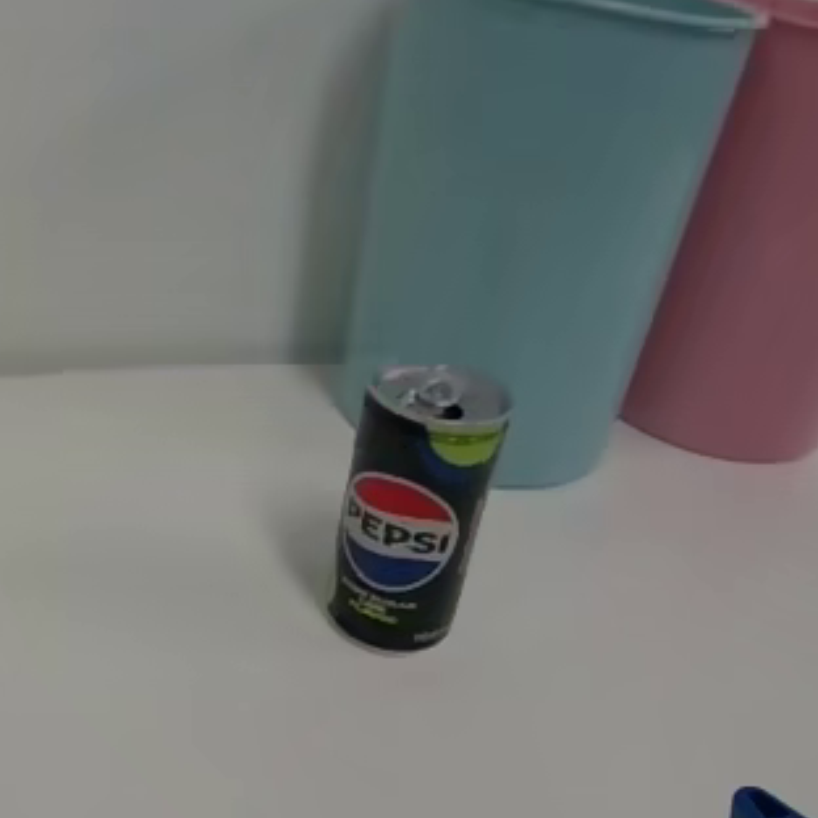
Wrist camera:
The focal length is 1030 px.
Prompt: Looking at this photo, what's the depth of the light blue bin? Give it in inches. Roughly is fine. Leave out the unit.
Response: 17

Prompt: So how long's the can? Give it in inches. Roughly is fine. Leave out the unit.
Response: 4

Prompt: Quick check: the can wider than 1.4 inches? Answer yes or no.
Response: yes

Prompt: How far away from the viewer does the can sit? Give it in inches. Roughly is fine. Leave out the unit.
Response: 14

